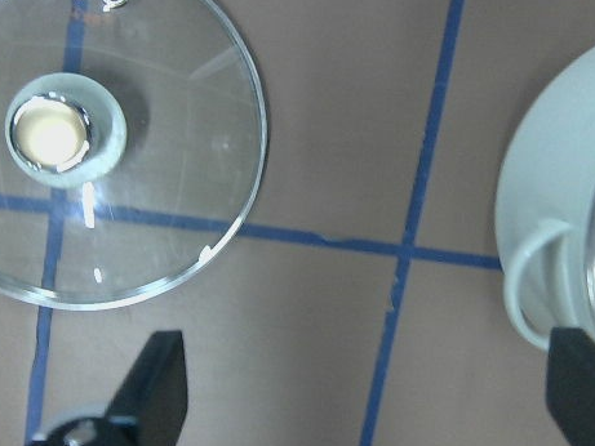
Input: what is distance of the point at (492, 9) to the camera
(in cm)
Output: It's 39.4 cm away.
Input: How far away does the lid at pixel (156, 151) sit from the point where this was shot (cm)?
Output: Estimated at 40.1 cm.
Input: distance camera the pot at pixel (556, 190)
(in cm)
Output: I'd say 30.8 cm.
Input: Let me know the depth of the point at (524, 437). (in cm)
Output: Approximately 46.4 cm.
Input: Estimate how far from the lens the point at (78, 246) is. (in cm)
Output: 41.0 cm or so.
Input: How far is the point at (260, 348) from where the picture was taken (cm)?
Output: About 43.5 cm from the camera.
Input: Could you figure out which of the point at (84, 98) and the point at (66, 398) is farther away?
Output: The point at (66, 398) is the farther one.
